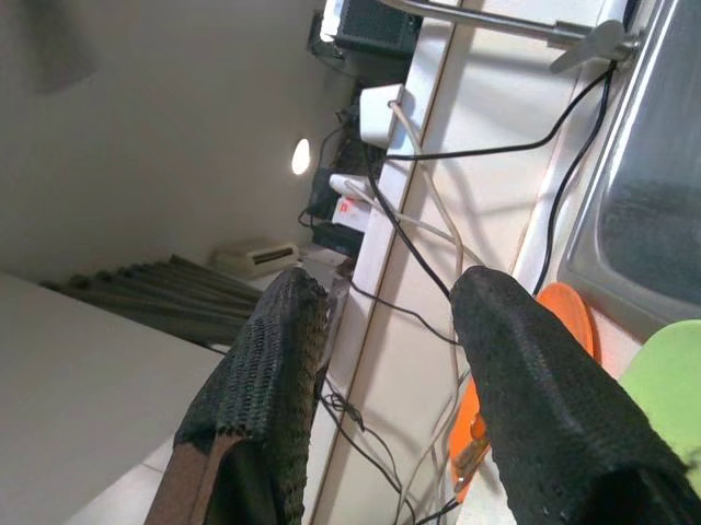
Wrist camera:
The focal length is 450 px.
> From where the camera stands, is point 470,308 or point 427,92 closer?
point 470,308
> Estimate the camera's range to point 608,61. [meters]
0.506
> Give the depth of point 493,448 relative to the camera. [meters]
0.081
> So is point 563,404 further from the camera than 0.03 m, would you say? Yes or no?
Yes.
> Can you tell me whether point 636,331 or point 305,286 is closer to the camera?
point 305,286
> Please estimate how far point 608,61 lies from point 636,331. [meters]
0.371
